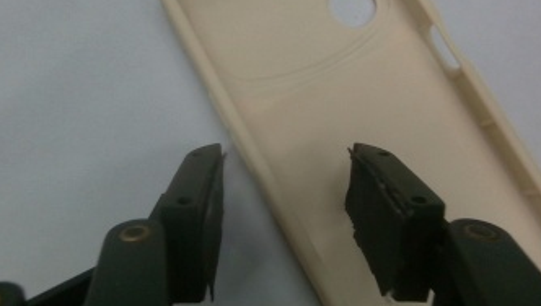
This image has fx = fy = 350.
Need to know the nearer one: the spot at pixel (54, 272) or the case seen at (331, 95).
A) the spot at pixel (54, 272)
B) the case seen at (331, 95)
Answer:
A
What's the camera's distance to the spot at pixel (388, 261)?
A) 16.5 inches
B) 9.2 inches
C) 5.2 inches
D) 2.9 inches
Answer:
D
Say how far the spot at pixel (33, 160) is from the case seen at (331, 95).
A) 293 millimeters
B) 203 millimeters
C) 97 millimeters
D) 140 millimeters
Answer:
C
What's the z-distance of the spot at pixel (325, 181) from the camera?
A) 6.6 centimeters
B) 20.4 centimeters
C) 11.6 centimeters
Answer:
C
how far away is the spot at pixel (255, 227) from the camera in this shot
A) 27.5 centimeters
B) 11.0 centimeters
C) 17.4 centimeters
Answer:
B
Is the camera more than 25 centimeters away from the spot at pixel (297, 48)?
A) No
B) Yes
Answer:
A
